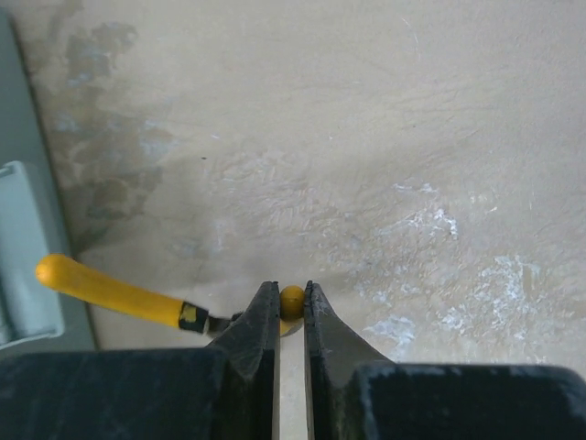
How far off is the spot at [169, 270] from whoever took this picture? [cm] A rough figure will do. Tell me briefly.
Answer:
Along the camera's viewing axis, the spot at [169, 270] is 29 cm out.
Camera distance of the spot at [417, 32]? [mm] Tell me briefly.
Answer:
From the lens, the spot at [417, 32] is about 255 mm away.
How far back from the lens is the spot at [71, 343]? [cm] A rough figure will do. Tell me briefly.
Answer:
Measured from the camera, the spot at [71, 343] is 27 cm away.
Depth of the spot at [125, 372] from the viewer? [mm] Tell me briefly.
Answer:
The range from the camera to the spot at [125, 372] is 33 mm.
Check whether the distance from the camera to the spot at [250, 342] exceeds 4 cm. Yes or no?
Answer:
yes
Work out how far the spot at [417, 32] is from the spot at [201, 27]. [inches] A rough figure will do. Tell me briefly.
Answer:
Between the spot at [417, 32] and the spot at [201, 27], the distance is 6 in.
